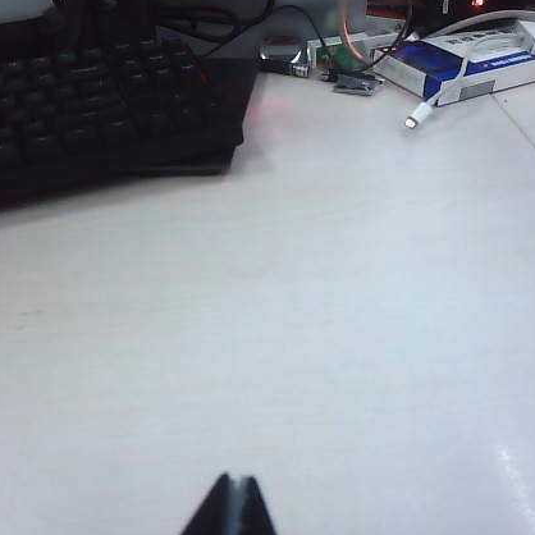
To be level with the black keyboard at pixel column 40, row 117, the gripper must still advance 31.4 centimetres.
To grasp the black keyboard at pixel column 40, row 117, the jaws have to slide left.
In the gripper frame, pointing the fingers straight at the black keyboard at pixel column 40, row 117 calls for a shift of 16.1 centimetres left and 2.9 centimetres down.
